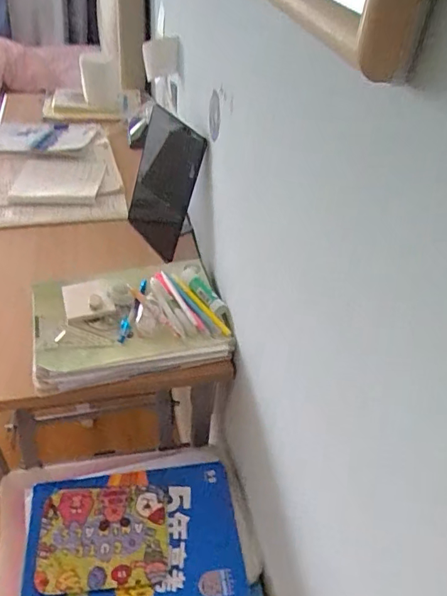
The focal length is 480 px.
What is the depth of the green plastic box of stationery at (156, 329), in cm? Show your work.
Endpoints: (33, 341), (229, 311)
Real size ≈ 32.6 cm
Apparent size = √((229 − 33)² + (341 − 311)²) = 198 px
Distance = focal length × real size ÷ apparent size = 480 × 32.6 ÷ 198 = 79.0 cm
